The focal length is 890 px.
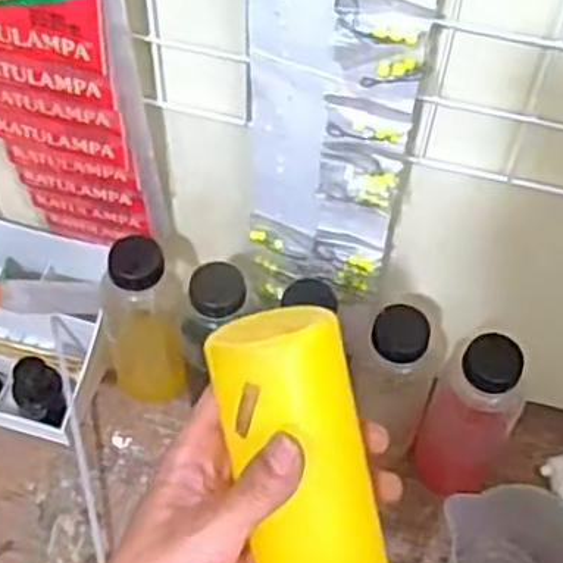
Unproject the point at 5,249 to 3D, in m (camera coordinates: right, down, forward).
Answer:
(-0.253, -0.030, 0.819)

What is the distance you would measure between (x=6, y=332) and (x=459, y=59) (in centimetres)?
51.5

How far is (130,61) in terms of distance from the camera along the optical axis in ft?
1.749

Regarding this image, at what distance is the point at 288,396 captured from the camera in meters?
0.387

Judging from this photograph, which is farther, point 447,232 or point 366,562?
point 447,232

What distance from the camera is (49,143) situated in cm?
60.6

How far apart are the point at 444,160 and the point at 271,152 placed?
0.113 metres

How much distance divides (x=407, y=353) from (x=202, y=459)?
0.810ft

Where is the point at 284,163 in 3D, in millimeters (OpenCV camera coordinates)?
(2, -77, 580)

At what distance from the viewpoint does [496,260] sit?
0.684 metres

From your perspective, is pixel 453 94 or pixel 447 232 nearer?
pixel 453 94

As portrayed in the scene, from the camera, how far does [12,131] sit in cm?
60.9

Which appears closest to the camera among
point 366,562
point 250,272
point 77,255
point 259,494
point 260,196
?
point 259,494

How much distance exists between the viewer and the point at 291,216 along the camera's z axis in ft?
2.083

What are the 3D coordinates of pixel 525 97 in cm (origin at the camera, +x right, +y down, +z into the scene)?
(14.2, -10.7, 51.1)

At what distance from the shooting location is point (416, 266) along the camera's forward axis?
2.327 ft

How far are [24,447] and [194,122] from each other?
0.329m

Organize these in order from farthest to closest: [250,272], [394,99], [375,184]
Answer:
[250,272], [375,184], [394,99]

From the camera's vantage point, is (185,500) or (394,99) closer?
(185,500)

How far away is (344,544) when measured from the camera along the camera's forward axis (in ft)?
1.364

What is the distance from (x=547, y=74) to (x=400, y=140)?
0.296 ft

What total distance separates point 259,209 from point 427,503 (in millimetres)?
288

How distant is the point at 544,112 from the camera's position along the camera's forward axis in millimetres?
515
